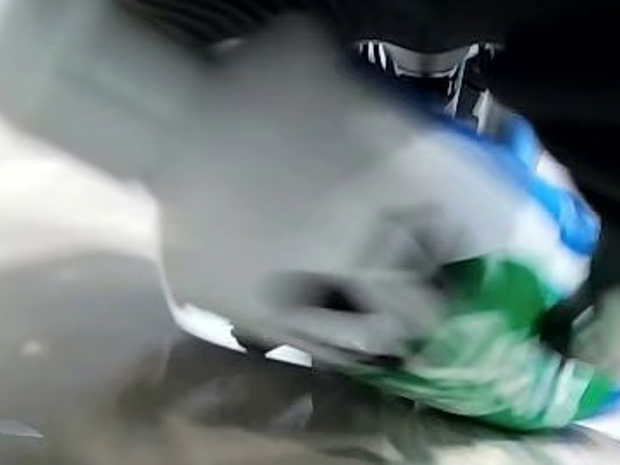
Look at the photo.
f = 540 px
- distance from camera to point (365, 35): 7.8 cm.
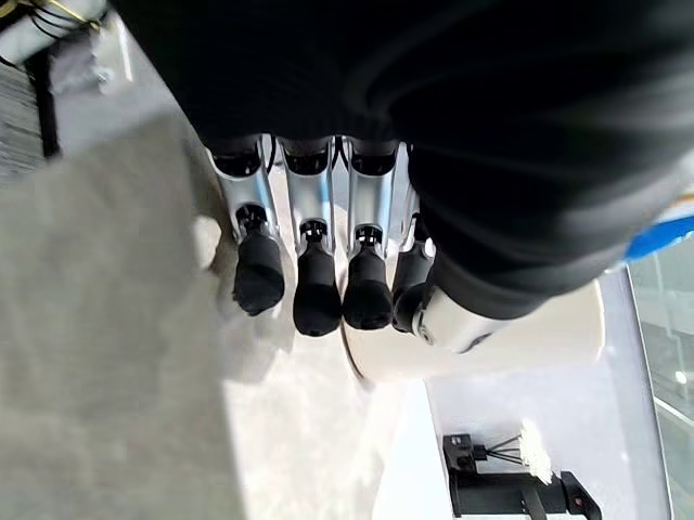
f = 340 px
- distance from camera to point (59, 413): 10.1 cm.
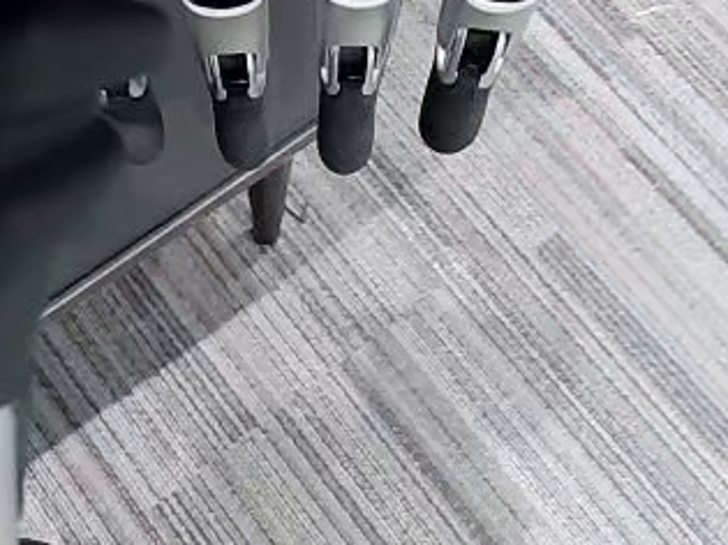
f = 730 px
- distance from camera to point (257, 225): 59.8 cm.
